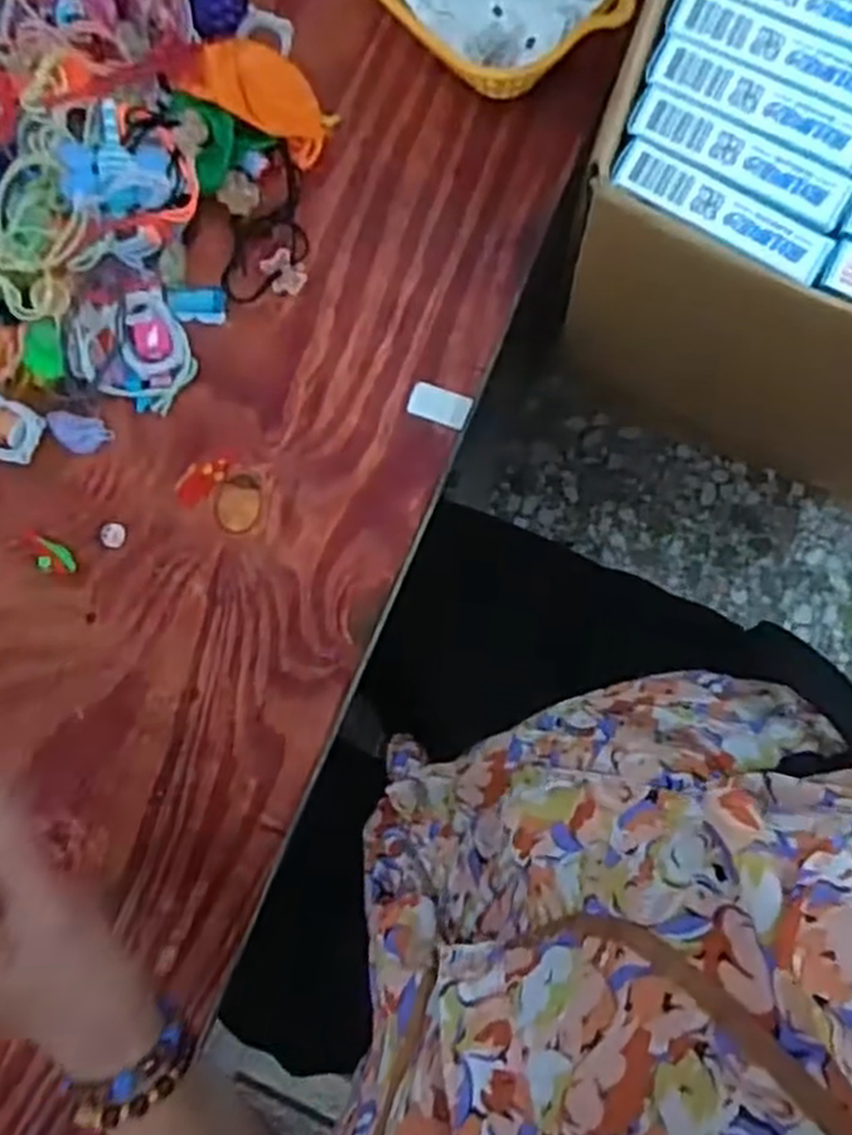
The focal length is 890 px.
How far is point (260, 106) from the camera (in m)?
0.45
